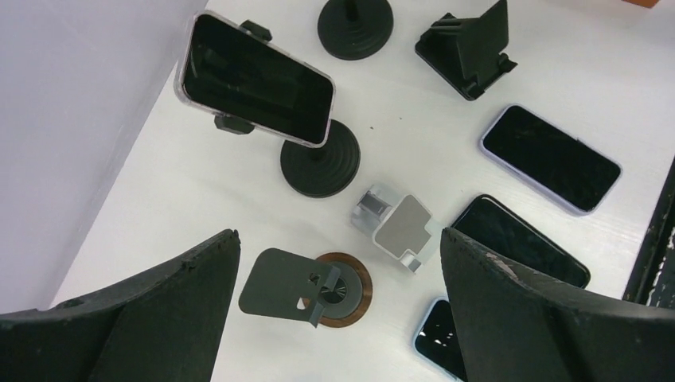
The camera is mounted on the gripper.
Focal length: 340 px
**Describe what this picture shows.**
Two dark gripper fingers reach over a white table holding several smartphones and a number of phone stands, one of which has a phone mounted on it.

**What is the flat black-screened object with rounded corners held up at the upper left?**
It is a smartphone resting in a holder.

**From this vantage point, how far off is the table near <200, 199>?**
It's roughly 51.1 cm from the lens.

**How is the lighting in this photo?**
The lighting is fairly even and bright enough to see the objects clearly.

